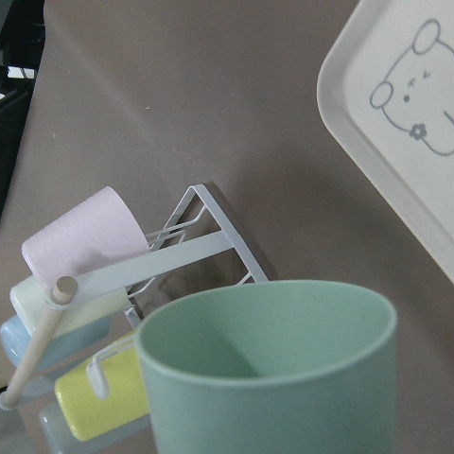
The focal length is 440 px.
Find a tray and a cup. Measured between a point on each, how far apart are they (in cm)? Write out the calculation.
Tray: pixel (431, 94), depth ≈ 27.0 cm
Cup: pixel (280, 366), depth ≈ 18.3 cm
Difference in the image plane ≈ 17.2 cm
Depth difference = 27.0 − 18.3 = 8.7 cm
Distance = √(difference in the image plane² + depth difference²) = √(17.2² + 8.7²) = 19.3 cm
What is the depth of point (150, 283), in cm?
52.3
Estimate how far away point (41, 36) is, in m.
0.61
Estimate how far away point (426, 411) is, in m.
0.32
